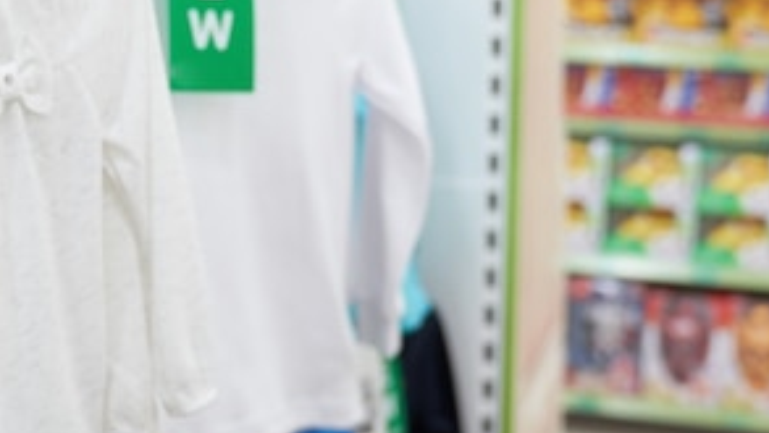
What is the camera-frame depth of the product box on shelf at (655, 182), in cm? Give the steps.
Edge pixels: (611, 177), (700, 177)
True size across the line of sight ~ 31.5 cm
Apparent size = 700 - 611 = 89 px
Focal length ~ 1220 px
Distance from the camera = focal length * true size / apparent size = 1220 * 31.5 / 89 = 431.8 cm
